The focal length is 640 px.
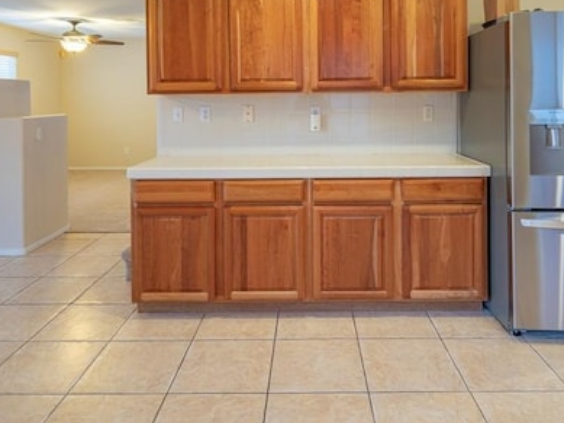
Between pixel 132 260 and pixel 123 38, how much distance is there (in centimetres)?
768

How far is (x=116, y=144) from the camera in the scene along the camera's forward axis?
38.0 ft

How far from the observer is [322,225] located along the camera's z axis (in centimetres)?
373

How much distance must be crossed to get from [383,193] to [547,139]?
3.06 feet

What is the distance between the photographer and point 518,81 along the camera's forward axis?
3.20 m

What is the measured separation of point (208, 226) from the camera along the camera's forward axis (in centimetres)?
375

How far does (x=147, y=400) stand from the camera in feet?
9.05

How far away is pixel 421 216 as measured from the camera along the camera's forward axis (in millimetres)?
3687

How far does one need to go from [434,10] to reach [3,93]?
4.03 meters

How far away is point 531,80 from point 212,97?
2.06m

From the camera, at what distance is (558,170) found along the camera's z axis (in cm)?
325

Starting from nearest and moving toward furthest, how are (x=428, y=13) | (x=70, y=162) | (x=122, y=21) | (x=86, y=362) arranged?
(x=86, y=362) < (x=428, y=13) < (x=122, y=21) < (x=70, y=162)

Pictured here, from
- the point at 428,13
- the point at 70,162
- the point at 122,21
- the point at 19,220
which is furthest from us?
the point at 70,162

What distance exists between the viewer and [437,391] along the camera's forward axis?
2768 mm

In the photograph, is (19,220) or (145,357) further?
(19,220)

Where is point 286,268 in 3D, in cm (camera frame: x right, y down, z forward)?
(3, 33, 377)

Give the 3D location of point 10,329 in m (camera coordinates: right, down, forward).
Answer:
(-1.51, 0.66, 3.69)

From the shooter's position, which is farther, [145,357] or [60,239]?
[60,239]

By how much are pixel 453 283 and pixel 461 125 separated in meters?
1.10

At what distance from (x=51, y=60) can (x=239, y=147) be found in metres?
7.71

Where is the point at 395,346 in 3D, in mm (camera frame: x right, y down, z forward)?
(580, 692, 3303)

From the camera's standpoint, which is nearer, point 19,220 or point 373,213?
point 373,213

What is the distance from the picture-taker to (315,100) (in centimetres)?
426
